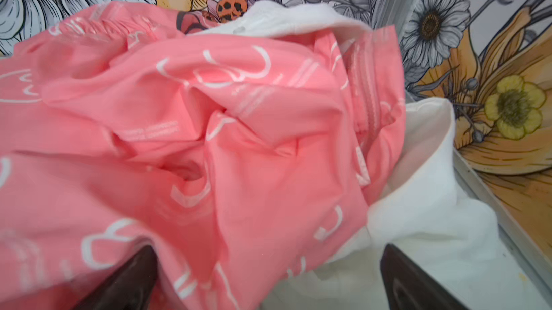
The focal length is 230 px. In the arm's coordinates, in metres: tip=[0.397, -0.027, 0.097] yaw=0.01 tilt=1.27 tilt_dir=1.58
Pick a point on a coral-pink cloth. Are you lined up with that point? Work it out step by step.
Coral-pink cloth: at (138, 134)
Spot straight below the gripper: (264, 306)
Gap right in the image ≈ -0.061 m
Gap up in the image ≈ 0.043 m
Image right, in the arm's axes = (cos(yaw), sin(yaw)) = (cos(0.01), sin(0.01)) = (1.000, 0.010)
Image up, in the arm's axes = (-sin(yaw), cos(yaw)) = (-0.010, 1.000)
Move = gap right × image right + gap up × image up = -0.061 × (1.000, 0.010) + 0.043 × (-0.010, 1.000) = (-0.061, 0.042) m
New position = tip + move = (0.397, -0.027) + (-0.061, 0.042) = (0.336, 0.015) m
Distance to move = √((-0.061)² + 0.042²) = 0.074 m
Lined up (within 0.02 m)? 0.074 ≥ 0.02, so no
